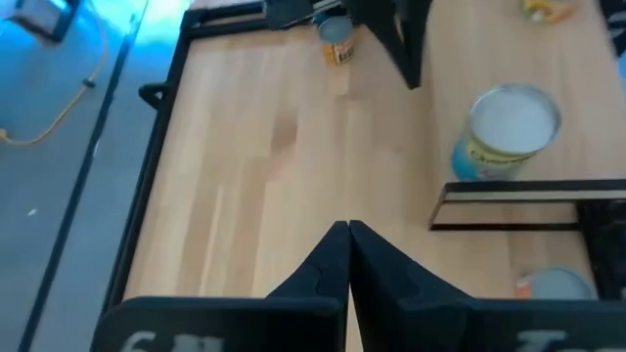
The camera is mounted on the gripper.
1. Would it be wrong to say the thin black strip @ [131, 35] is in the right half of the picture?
yes
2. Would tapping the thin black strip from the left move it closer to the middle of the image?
yes
